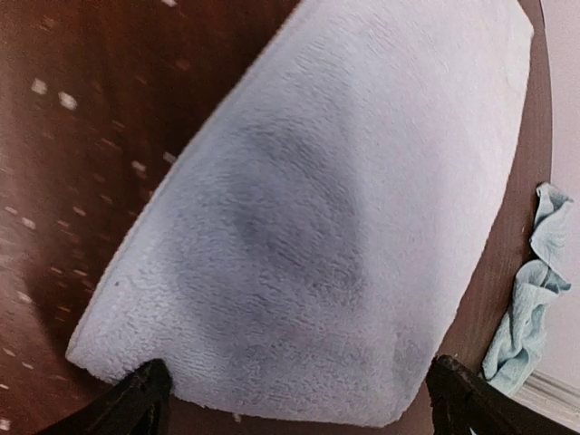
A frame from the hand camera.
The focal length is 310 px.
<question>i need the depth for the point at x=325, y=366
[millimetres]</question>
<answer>Around 130 millimetres.</answer>
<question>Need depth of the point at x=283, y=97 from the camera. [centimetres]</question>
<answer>Roughly 9.6 centimetres.</answer>
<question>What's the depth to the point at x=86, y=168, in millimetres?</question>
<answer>Depth: 73 millimetres.</answer>
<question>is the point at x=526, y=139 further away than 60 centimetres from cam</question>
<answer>No.</answer>
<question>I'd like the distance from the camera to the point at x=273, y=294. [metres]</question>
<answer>Somewhere near 0.109 metres.</answer>
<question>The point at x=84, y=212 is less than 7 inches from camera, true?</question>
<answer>Yes.</answer>
